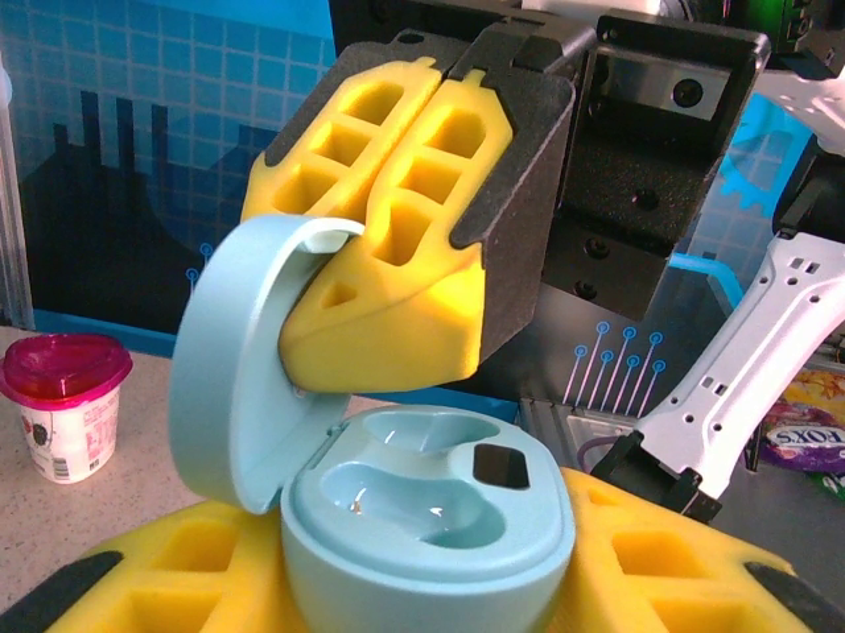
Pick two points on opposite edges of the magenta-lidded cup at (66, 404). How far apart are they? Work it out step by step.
Physical span ≈ 12.9 cm
Edges: (66, 335), (66, 483)
Apparent span = 483 - 335 = 148 px
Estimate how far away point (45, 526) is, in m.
0.404
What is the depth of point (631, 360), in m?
0.692
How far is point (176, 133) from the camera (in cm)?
62.4
